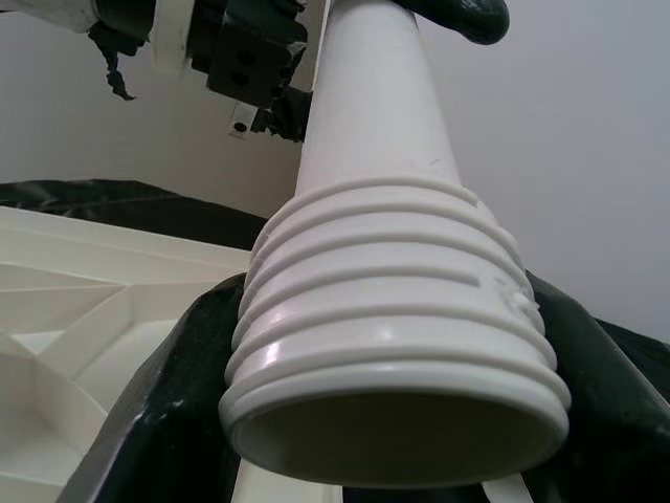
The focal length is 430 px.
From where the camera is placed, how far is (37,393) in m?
0.243

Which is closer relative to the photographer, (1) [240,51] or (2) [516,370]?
(2) [516,370]

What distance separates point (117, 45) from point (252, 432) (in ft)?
0.630

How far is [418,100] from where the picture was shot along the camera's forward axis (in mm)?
81

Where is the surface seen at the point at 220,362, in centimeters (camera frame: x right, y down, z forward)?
(-1.7, 1.7, 6.1)

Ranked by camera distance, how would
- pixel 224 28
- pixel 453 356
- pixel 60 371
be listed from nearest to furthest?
pixel 453 356 → pixel 224 28 → pixel 60 371

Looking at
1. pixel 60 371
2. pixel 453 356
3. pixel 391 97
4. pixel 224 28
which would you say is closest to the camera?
pixel 453 356

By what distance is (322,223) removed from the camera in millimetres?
60

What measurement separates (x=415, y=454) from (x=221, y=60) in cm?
15.7

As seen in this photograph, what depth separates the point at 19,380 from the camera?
0.816 feet

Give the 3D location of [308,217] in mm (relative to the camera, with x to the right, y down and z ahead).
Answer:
(-4, -4, 60)

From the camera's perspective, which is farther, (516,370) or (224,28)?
(224,28)

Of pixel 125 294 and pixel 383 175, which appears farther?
pixel 125 294

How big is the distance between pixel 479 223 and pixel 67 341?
312 mm

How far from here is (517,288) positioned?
0.197ft

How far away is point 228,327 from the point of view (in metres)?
0.067

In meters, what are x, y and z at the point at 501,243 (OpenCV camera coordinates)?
(0.025, 0.000, 0.062)

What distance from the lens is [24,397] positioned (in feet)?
0.789

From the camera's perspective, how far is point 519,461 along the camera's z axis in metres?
0.061

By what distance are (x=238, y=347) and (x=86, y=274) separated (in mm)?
393

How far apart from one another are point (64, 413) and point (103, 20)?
20.1cm

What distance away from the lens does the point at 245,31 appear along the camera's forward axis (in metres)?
0.155

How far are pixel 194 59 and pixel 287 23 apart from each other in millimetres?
44
